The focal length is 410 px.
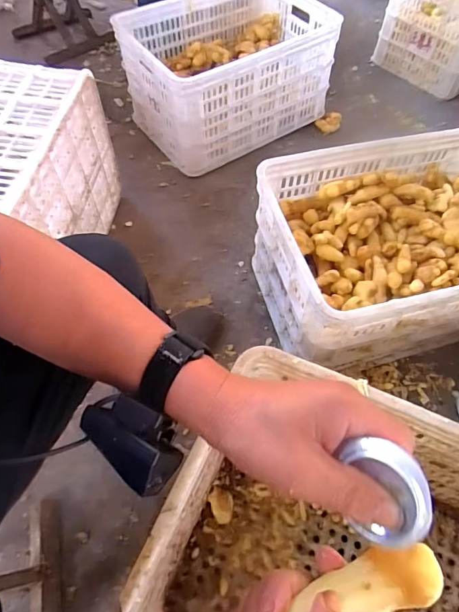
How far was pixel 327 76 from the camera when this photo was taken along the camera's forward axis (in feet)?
3.704

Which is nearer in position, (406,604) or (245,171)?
(406,604)

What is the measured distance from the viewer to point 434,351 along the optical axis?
0.860m

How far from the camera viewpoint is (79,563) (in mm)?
698

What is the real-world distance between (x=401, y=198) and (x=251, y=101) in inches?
19.20

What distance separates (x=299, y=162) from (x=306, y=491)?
0.655m

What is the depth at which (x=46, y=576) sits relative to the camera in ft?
2.180

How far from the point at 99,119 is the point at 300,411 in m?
0.848

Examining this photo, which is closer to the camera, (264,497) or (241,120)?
(264,497)

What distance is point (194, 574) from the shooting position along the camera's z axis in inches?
26.66

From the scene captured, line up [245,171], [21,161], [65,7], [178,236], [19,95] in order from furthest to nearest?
[65,7]
[245,171]
[178,236]
[19,95]
[21,161]

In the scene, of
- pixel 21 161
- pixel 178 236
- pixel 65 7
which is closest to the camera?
pixel 21 161

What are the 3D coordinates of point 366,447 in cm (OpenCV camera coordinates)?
(8.2, 8.3, 24.6)

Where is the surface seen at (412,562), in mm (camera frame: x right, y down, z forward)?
(115, 158, 262)

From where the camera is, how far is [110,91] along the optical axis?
132.1cm

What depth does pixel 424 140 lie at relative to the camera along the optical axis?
0.799 metres

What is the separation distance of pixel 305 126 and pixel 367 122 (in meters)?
0.202

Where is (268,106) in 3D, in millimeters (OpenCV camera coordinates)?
(109, -556, 1091)

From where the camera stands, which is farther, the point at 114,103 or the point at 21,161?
the point at 114,103

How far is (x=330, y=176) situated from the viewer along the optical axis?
811 mm

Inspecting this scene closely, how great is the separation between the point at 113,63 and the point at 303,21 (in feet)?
2.254

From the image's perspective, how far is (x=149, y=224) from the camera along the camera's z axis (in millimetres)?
1034

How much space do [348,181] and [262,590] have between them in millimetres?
724
